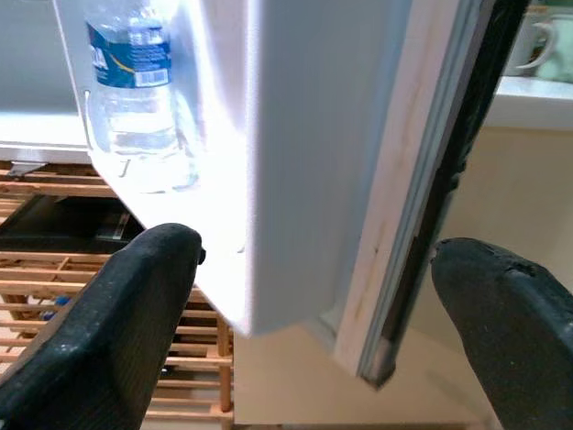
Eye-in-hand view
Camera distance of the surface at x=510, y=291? about 2.7 in
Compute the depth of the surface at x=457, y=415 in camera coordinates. about 32.9 in
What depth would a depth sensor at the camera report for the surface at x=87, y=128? about 13.9 in
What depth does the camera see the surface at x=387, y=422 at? about 33.3 in
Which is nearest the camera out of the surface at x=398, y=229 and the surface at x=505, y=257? the surface at x=505, y=257
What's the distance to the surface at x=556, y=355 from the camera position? about 2.4 in
